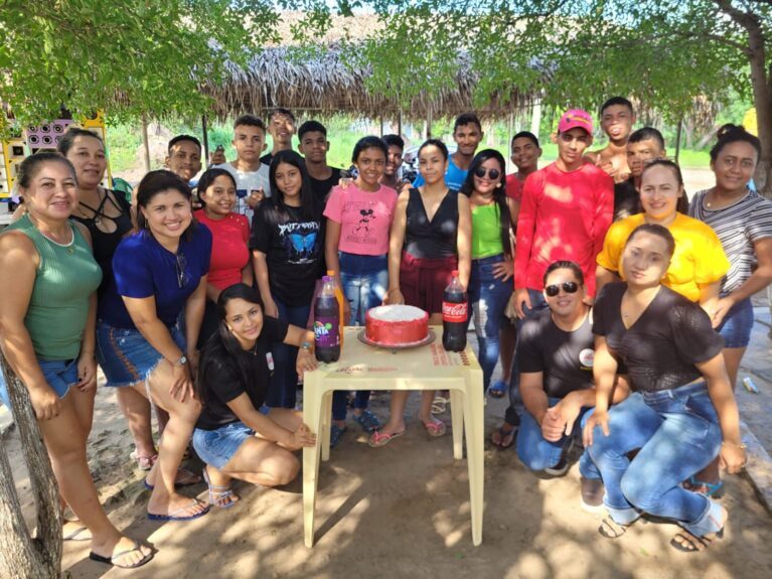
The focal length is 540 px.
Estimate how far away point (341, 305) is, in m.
2.750
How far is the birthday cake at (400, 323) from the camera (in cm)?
276.0
